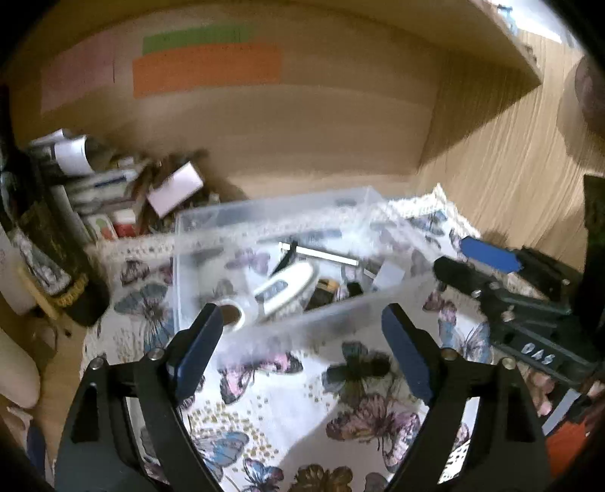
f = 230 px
Q: Distance of the spot at (150,143) from the lens?
Options: 14.3 cm | 25.5 cm
A: 25.5 cm
Q: Camera-to-spot at (406,58) range?
Options: 27.5 cm | 5.0 cm | 15.5 cm | 8.8 cm
A: 27.5 cm
Q: Range to the spot at (116,224)?
Options: 42.7 cm | 88.8 cm | 20.6 cm | 9.9 cm
A: 20.6 cm
Q: How distant is the spot at (406,58) from the spot at (331,134)?
Options: 20.8 cm | 9.8 cm
A: 20.8 cm
Q: what is distance of the spot at (287,140) to the camera
Options: 103.1 cm | 181.0 cm | 58.7 cm | 33.4 cm
A: 33.4 cm
Q: How much distance separates the camera from the spot at (331,134)?
Options: 300.1 cm | 35.1 cm | 146.7 cm | 71.7 cm
A: 35.1 cm
Q: Say which is nearer to the lens: the spot at (351,143) or the spot at (324,344).
Options: the spot at (324,344) | the spot at (351,143)
A: the spot at (324,344)
Q: How far does the spot at (116,224) sit from the spot at (351,143)?
Options: 37.7 cm | 72.3 cm
A: 37.7 cm
